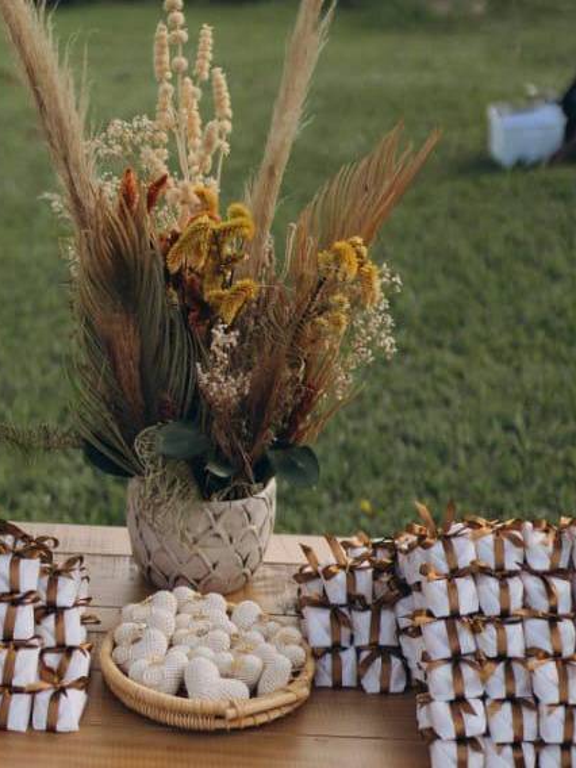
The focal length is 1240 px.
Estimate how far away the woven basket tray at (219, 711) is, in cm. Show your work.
Opposite edges: (98, 668), (312, 691)
Actual span ≈ 29.9 cm
Span in pixels = √((312 − 98)² + (691 − 668)²) = 215 px
Depth = focal length × actual span / span in pixels = 1240 × 29.9 / 215 = 172.4 cm
